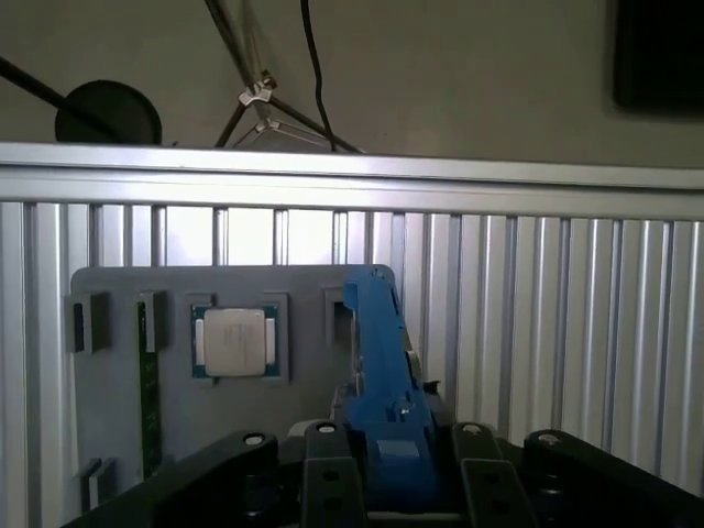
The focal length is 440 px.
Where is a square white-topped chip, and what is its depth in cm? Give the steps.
Position in the image: (233, 330)
Opposite edges: (234, 308), (234, 376)
Span in pixels = 376 − 308 = 68 px
Physical span ≈ 4.3 cm
Depth = focal length × physical span / span in pixels = 440 × 4.3 / 68 = 27.8 cm
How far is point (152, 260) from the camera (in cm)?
28.2
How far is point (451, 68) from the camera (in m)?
1.086
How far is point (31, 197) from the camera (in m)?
0.275
